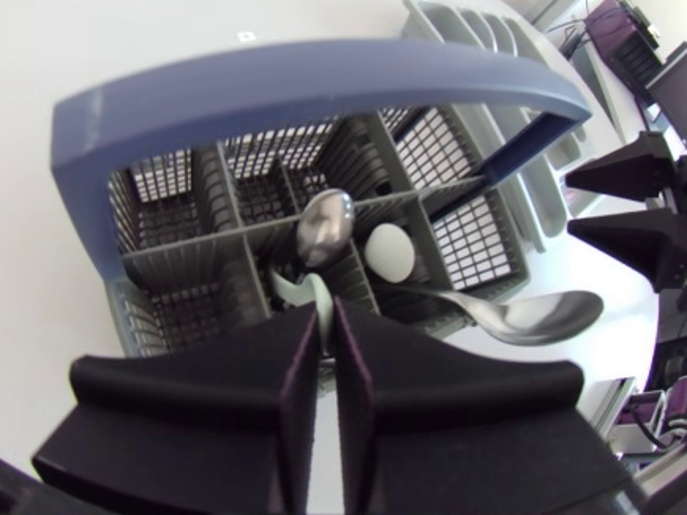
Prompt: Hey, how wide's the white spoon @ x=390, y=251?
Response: 2.7 cm.

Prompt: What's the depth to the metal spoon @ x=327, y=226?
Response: 16.2 cm.

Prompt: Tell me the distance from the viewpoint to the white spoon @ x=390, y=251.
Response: 16.7 cm.

